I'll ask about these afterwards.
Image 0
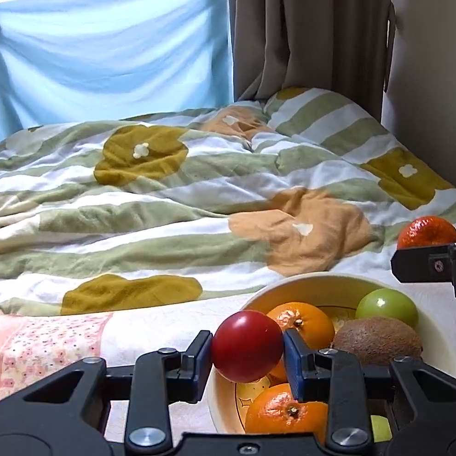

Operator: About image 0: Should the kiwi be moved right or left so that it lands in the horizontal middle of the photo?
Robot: Left
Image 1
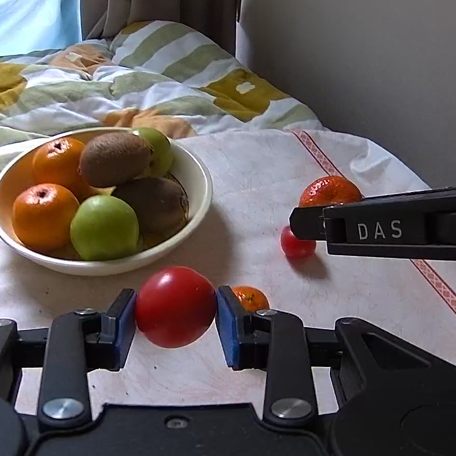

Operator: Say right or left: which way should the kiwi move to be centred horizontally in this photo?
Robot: Right
